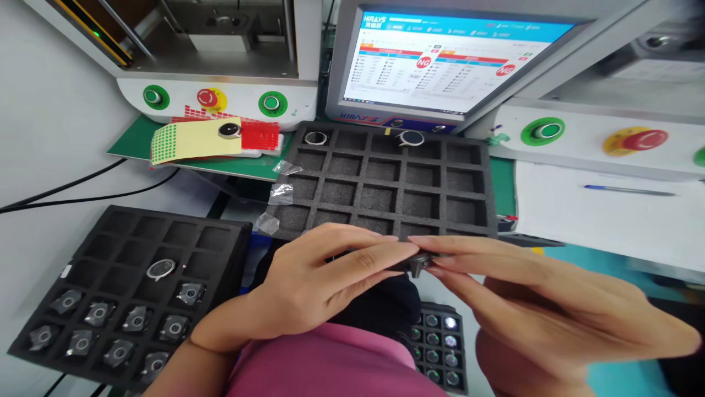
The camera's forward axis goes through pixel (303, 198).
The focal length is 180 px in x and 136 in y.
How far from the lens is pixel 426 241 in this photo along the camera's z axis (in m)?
0.113

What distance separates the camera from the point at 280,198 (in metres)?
0.294

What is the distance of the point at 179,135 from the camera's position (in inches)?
14.19

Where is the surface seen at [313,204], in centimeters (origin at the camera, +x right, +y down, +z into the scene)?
(1.7, 1.2, 28.9)

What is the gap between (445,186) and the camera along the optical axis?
296mm

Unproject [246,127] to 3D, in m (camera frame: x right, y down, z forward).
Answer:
(-0.116, -0.194, 0.361)

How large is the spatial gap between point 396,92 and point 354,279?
1.241 ft

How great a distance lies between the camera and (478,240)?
11.0 centimetres

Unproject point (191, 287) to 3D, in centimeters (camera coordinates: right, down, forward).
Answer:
(-21.1, 22.1, 33.3)

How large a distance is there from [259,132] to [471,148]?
0.420m

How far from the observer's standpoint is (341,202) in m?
0.311

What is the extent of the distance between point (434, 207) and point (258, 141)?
1.189ft

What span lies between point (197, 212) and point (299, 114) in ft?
2.367

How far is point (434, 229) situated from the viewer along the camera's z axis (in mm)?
279

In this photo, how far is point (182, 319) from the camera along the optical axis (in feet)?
1.046

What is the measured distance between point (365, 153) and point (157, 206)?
712 mm

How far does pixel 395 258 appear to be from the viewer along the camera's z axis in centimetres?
9.9

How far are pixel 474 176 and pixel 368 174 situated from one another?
0.189m
